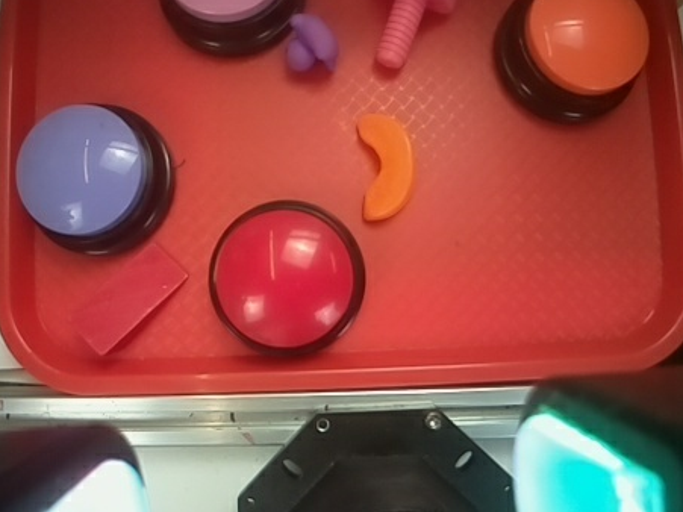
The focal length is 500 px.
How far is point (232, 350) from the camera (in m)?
0.289
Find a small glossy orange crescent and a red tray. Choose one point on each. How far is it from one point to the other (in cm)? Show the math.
Small glossy orange crescent: at (389, 165), depth ≈ 28.0 cm
Red tray: at (512, 287), depth ≈ 29.2 cm
Difference across the image ≈ 10.0 cm
Depth difference = 29.2 − 28.0 = 1.2 cm
Straight-line distance = √(difference across the image² + depth difference²) = √(10.0² + 1.2²) = 10.1 cm
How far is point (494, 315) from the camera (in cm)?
29.1
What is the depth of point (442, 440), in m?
0.272
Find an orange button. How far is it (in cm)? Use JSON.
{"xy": [577, 40], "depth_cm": 26.4}
